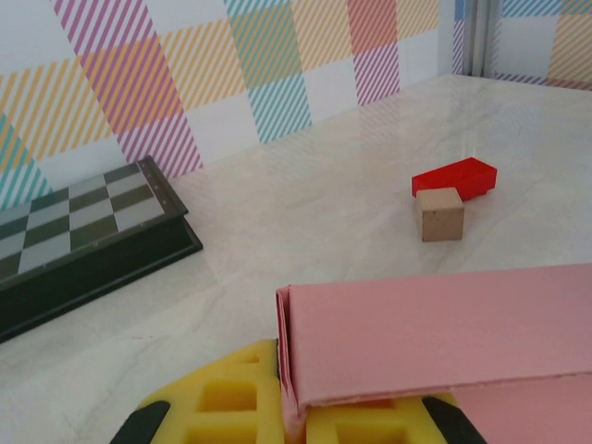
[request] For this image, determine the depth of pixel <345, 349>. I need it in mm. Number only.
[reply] 67
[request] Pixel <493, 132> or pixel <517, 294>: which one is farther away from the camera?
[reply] pixel <493, 132>
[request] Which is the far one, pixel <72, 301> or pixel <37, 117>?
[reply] pixel <37, 117>
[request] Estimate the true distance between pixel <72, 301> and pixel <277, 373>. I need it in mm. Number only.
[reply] 287
